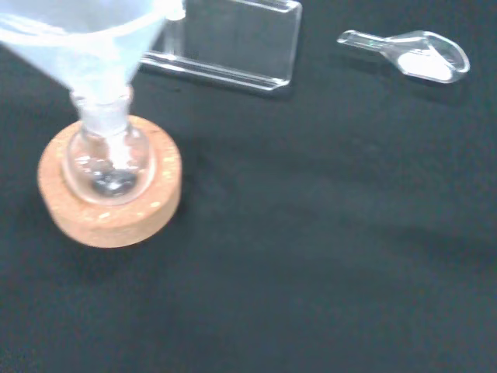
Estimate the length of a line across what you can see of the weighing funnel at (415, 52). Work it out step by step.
Actual span ≈ 11.1 cm
Edges: (341, 34), (470, 66)
Span in pixels = √((470 - 341)² + (66 - 34)²) = 133 px
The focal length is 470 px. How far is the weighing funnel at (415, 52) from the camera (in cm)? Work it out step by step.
Depth = focal length · actual span / span in pixels = 470 · 11.1 / 133 = 39.2 cm
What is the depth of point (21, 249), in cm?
28.1
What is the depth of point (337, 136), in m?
0.354
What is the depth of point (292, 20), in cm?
41.1
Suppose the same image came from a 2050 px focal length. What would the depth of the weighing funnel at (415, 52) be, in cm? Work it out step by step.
Depth = focal length · actual span / span in pixels = 2050 · 11.1 / 133 = 171.1 cm
